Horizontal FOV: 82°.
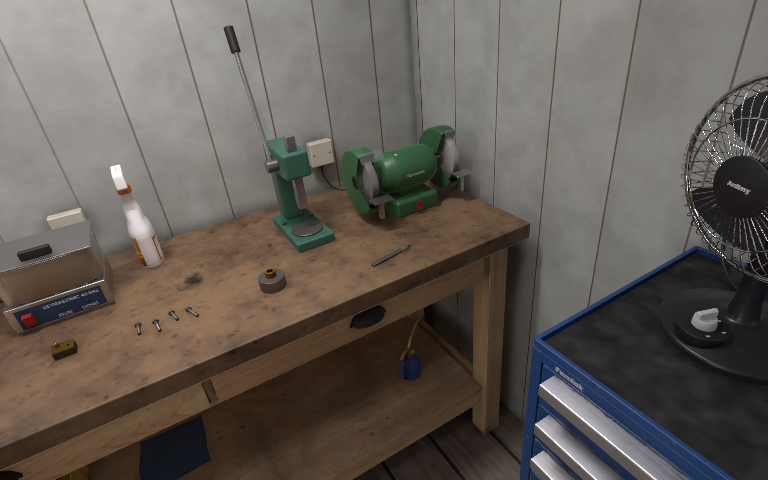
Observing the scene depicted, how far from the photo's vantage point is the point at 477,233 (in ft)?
3.954

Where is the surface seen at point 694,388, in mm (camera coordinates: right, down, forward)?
(433, 207, 619)

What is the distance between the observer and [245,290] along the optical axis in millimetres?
1072

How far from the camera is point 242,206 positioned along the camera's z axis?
56.61 inches

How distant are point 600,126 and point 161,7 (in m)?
1.112

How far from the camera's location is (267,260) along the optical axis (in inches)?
46.62

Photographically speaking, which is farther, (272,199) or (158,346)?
(272,199)

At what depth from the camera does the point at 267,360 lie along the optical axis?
1.022 metres

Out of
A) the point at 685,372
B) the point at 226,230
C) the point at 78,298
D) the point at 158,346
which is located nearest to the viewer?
the point at 685,372

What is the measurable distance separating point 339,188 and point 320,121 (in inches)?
9.42

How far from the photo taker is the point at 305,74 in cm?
137.5

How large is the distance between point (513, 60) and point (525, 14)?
0.112 m

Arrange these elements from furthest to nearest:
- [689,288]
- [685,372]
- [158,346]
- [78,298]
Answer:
[78,298], [158,346], [689,288], [685,372]

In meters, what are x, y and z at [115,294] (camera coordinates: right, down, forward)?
(-0.670, 0.136, 1.109)

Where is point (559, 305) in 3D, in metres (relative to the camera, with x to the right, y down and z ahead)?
(0.517, 0.193, 1.310)

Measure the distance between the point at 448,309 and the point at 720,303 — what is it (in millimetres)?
1241

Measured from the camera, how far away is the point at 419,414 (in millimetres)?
1472

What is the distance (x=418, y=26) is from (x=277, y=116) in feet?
1.806

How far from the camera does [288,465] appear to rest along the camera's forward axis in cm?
135.6

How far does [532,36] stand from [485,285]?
2.240 ft

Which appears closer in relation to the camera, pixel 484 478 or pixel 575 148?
pixel 575 148

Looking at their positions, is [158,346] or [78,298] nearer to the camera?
[158,346]

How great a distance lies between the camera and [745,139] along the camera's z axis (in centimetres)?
60.1
